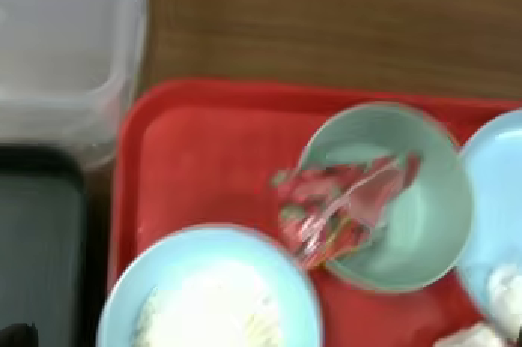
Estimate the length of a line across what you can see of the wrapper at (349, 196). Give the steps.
Actual size ~ 5.1 cm
Endpoints: (345, 164), (357, 245)
Apparent size = sqrt((357 - 345)**2 + (245 - 164)**2) = 82 px
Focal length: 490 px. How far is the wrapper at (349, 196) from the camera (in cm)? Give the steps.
Depth = focal length * actual size / apparent size = 490 * 5.1 / 82 = 30.5 cm
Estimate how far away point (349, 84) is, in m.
0.366
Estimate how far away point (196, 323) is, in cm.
29.1
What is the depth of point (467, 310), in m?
0.345
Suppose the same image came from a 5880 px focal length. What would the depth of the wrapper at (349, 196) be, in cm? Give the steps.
Depth = focal length * actual size / apparent size = 5880 * 5.1 / 82 = 365.7 cm
